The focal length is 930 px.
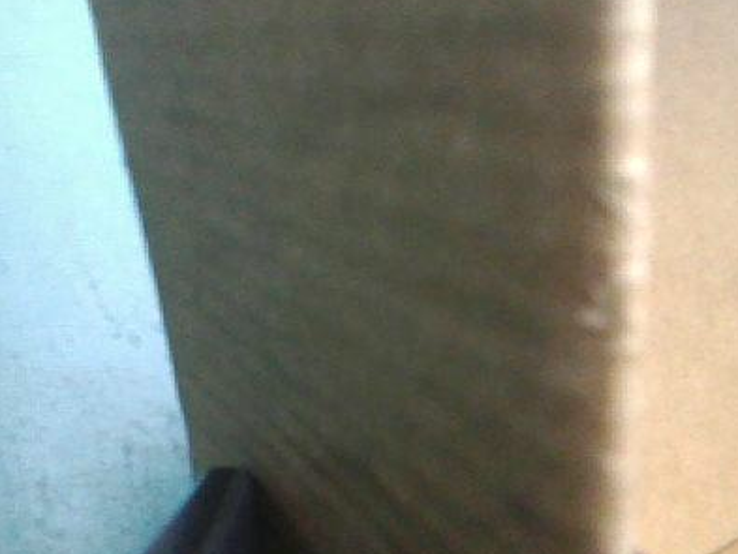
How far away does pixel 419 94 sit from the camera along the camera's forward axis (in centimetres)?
6.3

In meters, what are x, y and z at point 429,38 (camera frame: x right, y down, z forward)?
(0.004, -0.016, 0.061)

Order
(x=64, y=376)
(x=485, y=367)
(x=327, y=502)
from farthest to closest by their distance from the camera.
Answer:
1. (x=64, y=376)
2. (x=327, y=502)
3. (x=485, y=367)

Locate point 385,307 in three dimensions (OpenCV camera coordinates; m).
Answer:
(0.001, 0.002, 0.074)

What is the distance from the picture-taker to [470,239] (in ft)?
0.203

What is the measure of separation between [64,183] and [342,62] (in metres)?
0.329

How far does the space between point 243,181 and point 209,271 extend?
20mm

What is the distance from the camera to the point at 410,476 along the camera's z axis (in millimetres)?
77

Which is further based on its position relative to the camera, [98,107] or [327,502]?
[98,107]

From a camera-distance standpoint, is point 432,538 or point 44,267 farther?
point 44,267

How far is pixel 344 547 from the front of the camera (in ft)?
0.307

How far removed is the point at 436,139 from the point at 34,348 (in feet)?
1.055

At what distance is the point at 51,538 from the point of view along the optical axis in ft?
1.100

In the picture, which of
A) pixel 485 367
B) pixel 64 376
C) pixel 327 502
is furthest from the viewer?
pixel 64 376

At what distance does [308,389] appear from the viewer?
92 mm

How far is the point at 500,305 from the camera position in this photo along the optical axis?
2.39 inches

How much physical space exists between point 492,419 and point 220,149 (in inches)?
1.85

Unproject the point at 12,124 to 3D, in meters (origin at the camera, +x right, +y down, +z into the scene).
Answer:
(-0.143, -0.061, 0.378)

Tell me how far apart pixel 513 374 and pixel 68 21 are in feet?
1.256

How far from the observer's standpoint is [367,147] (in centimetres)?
7.1

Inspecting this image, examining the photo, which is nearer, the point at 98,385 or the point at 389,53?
the point at 389,53

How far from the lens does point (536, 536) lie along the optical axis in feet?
0.207
